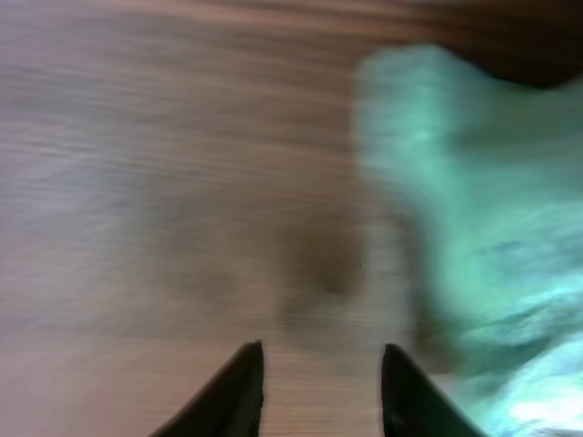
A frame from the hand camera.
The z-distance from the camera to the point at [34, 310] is 10.5 cm.
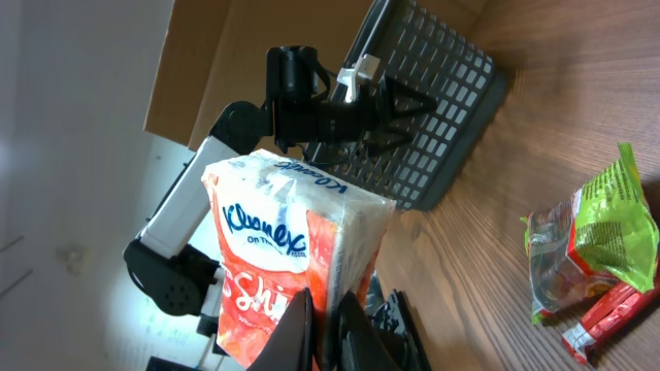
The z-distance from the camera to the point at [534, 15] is 63.1 cm.
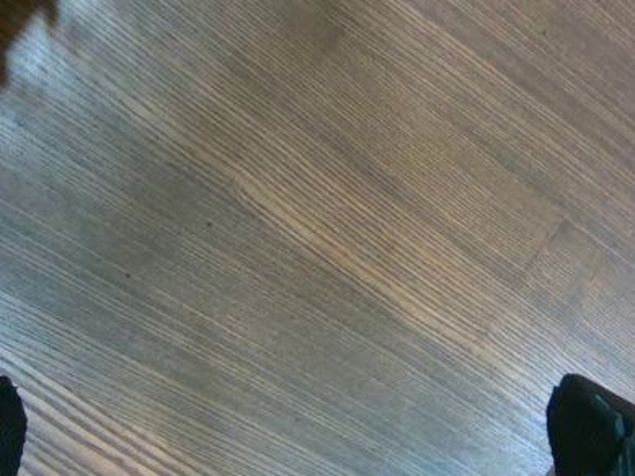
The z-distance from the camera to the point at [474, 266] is 29.6 cm.
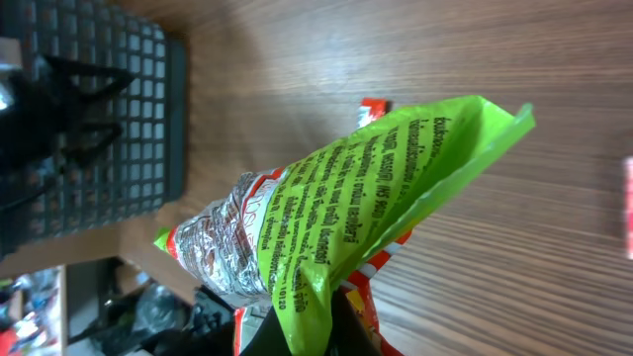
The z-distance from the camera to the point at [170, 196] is 61.5 cm.
